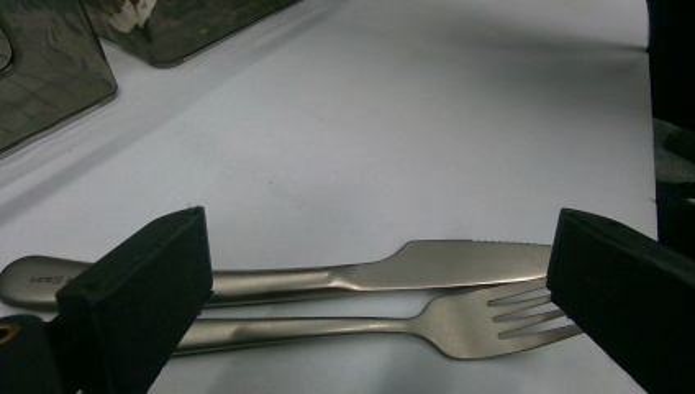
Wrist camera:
Could you tell me how far apart the metal knife near (394, 266) and the fork near (459, 324) really are in cm?

about 3.0 cm

camera to the metal knife near (394, 266) distance pls
Answer in cm.

about 13.5 cm

Depth estimate for the fork near (459, 324), please. Answer in cm.

about 12.4 cm

I need to know: is the point at (300, 184) nearer the camera than the point at (263, 365) is?

no

Relative to the point at (604, 361), how far back does the point at (531, 206) sit in cm?

about 4.4 cm

Find the depth of the point at (41, 297). Answer in cm.

about 11.0 cm

